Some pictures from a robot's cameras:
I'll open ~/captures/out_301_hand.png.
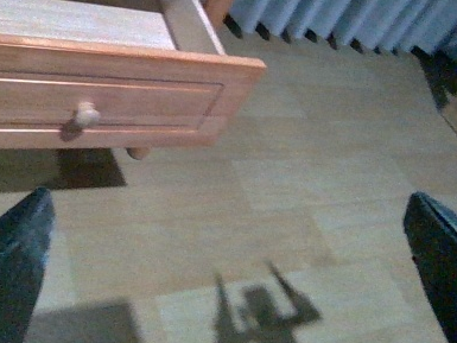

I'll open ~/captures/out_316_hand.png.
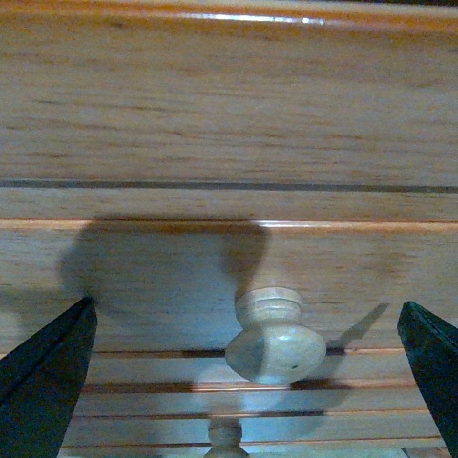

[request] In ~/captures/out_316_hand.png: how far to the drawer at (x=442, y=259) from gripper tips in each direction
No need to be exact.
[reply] right by 0.05 metres, up by 0.02 metres, forward by 0.00 metres
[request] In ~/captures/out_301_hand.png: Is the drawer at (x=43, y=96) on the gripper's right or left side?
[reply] left
